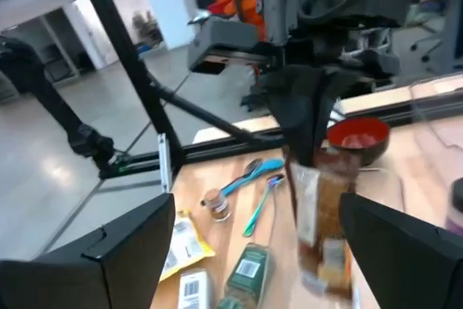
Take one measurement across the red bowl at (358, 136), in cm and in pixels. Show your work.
True size ≈ 11.0 cm
Opposite edges: (338, 122), (385, 151)
Size in pixels = √((385 − 338)² + (151 − 122)²) = 55 px
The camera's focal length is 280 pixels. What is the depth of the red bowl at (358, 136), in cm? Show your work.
Depth = focal length × true size ÷ size in pixels = 280 × 11.0 ÷ 55 = 56.0 cm
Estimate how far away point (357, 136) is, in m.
0.56
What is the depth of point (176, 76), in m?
4.60
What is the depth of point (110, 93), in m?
4.91
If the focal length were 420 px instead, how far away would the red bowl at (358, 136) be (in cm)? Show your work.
Depth = focal length × true size ÷ size in pixels = 420 × 11.0 ÷ 55 = 84.0 cm
